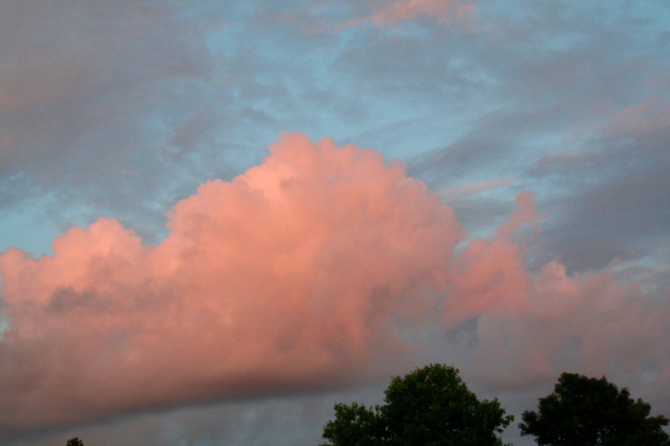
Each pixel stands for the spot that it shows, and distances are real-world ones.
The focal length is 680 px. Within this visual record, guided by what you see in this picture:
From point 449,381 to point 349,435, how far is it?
1100 centimetres

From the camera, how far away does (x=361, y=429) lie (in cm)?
6419

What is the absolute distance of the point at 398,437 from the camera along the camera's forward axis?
63031 mm

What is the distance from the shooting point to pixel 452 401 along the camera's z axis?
63031 mm

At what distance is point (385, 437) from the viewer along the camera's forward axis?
64438 mm

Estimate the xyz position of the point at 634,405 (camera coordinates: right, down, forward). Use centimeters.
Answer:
(3523, 2154, 7944)

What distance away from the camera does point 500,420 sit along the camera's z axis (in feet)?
209

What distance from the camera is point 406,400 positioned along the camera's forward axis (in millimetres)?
64125

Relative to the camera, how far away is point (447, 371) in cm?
6662

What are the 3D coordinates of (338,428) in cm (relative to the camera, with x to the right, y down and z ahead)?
(33, 1961, 6431)

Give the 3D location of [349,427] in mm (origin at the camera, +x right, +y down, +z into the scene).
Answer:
(1350, 19504, 64250)

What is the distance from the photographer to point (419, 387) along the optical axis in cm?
6462

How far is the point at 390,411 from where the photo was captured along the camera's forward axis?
64.3 metres

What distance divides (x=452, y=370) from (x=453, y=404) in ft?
18.3
